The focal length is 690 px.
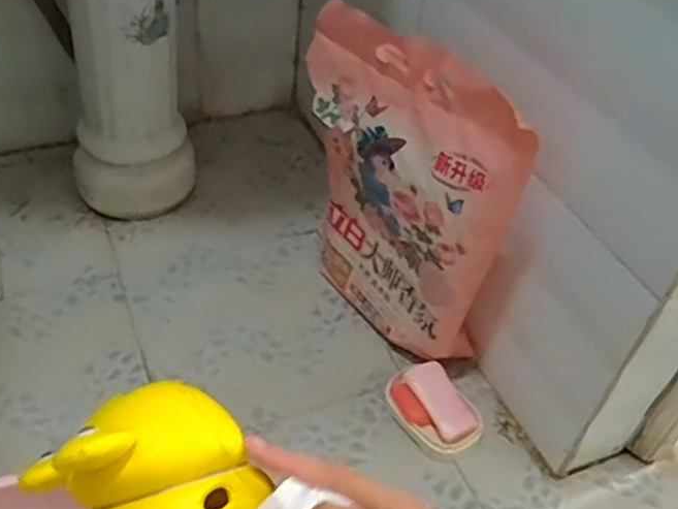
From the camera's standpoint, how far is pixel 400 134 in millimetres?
738

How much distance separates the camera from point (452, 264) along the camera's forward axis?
0.75 metres

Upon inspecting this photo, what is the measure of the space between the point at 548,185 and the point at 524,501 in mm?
356

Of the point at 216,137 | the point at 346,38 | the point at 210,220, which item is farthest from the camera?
the point at 216,137

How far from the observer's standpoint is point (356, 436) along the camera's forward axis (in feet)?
2.74

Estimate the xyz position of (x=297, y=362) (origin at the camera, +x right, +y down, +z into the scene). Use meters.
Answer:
(-0.054, 0.142, 0.908)

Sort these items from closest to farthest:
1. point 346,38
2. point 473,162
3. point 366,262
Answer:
point 473,162 < point 346,38 < point 366,262

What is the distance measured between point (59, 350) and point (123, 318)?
90mm

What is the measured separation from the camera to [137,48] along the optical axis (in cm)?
91.1

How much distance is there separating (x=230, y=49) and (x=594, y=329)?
83.6 centimetres

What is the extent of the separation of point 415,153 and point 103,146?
0.51 meters

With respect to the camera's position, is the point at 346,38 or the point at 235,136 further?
the point at 235,136

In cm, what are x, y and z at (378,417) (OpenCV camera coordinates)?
(4.8, 20.1, 85.5)

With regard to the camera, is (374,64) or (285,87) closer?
(374,64)

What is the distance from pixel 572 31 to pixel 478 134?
0.411 feet

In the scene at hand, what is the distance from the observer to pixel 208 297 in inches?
38.28

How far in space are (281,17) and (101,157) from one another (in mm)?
429

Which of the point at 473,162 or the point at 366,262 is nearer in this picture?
the point at 473,162

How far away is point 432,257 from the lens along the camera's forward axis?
0.77 meters

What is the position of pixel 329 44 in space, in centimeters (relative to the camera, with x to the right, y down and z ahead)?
(-1.1, -23.5, 78.0)

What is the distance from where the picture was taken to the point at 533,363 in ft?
2.69

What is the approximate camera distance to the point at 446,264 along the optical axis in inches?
29.67

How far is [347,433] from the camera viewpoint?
0.84 m
